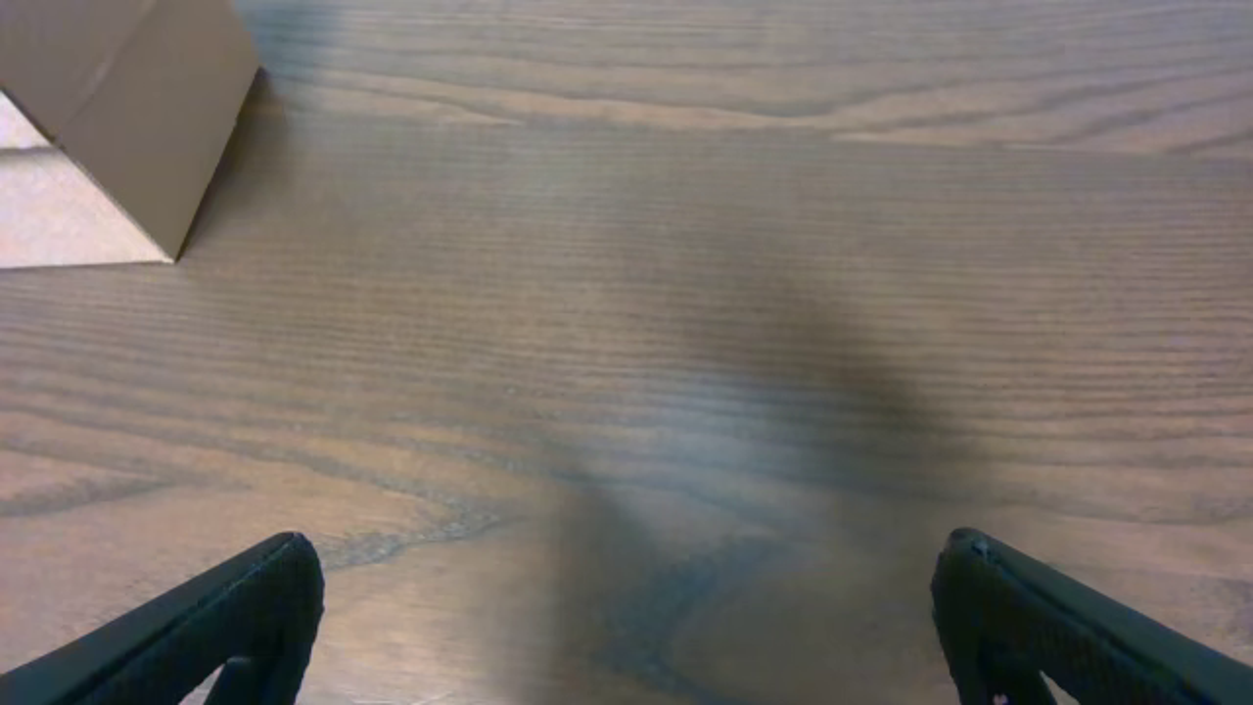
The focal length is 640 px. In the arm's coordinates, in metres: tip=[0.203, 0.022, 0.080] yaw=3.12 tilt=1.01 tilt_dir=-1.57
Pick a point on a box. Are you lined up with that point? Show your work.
Box: at (128, 71)
Spot straight below the gripper: (631, 666)
Offset right in the image ≈ -0.183 m
Offset up in the image ≈ 0.186 m
Image right, in the arm's axes = (cos(yaw), sin(yaw)) = (cos(3.12), sin(3.12)) = (-1.000, 0.022)
Image up, in the arm's axes = (-sin(yaw), cos(yaw)) = (-0.022, -1.000)
Move = offset right × image right + offset up × image up = -0.183 × (-1.000, 0.022) + 0.186 × (-0.022, -1.000) = (0.179, -0.190) m
Target = tip + move = (0.203, 0.022) + (0.179, -0.190) = (0.382, -0.168) m
Length of the move = √(0.179² + (-0.190)²) = 0.261 m
Lined up (within 0.02 m)? 0.261 ≥ 0.02, so no
